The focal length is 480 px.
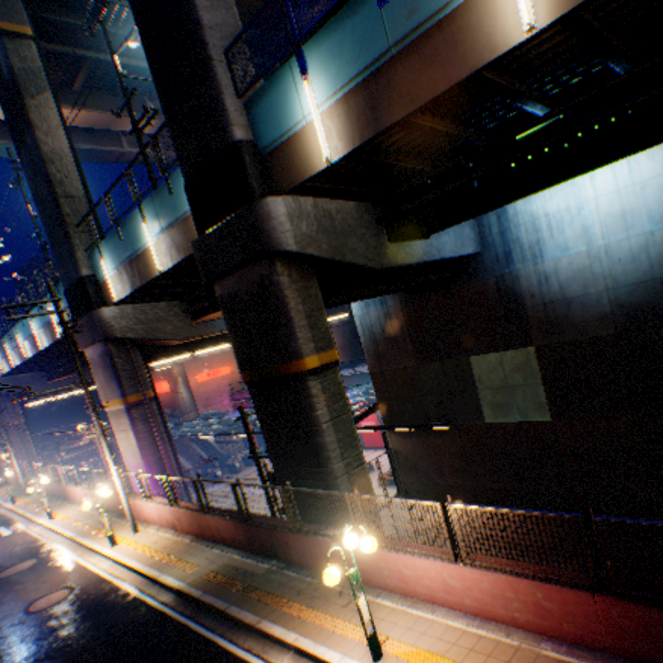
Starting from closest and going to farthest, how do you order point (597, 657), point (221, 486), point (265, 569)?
point (597, 657) < point (265, 569) < point (221, 486)

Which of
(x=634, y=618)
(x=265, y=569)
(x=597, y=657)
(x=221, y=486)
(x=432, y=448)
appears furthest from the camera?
(x=221, y=486)

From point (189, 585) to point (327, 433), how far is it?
18.1 ft

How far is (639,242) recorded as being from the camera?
1466cm

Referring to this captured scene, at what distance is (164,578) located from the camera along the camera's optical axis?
14.1 meters

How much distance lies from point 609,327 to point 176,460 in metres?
20.5

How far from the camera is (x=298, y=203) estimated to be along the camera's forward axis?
13.3 meters

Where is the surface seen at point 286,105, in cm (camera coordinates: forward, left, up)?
(1234, 98, 536)

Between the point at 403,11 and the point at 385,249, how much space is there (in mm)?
6626

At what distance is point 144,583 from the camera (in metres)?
14.7

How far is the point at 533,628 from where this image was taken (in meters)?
7.18

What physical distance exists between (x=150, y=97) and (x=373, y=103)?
3215 centimetres

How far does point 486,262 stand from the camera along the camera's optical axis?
1878 cm

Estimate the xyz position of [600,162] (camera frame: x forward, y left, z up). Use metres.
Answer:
(11.49, -6.55, 4.07)

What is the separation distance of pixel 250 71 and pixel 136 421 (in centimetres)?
1655

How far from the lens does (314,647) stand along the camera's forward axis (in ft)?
28.7

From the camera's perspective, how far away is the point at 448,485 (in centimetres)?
2245

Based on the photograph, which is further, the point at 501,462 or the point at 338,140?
the point at 501,462

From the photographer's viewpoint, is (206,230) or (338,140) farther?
(206,230)

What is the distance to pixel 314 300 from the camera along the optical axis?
13.7m

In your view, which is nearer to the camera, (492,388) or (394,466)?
(492,388)

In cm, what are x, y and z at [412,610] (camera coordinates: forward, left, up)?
(886, -158, -544)

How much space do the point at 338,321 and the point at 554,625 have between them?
68167 millimetres
